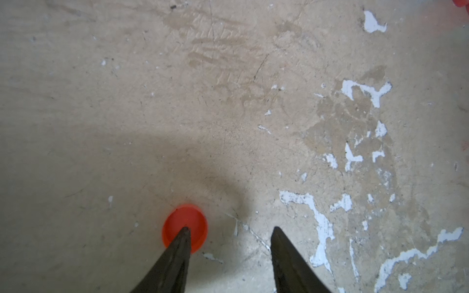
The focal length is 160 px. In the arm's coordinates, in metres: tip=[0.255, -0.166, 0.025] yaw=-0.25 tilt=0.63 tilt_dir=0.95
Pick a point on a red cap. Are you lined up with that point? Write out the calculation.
Red cap: at (185, 217)
Spot straight below the gripper: (226, 227)
Error right in the picture ≈ -0.027 m
Error up in the picture ≈ 0.010 m
Picture right, in the arm's axes = (cos(yaw), sin(yaw)) = (cos(-0.25), sin(-0.25)) = (0.969, -0.247)
Picture up, in the arm's axes = (-sin(yaw), cos(yaw)) = (0.247, 0.969)
Move = error right · picture right + error up · picture up = -0.027 · (0.969, -0.247) + 0.010 · (0.247, 0.969) = (-0.024, 0.016) m
Goal = tip + move = (0.255, -0.166) + (-0.024, 0.016) = (0.231, -0.150) m
Length of the move = √((-0.024)² + 0.016²) = 0.029 m
Lined up (within 0.02 m)? 0.029 ≥ 0.02, so no
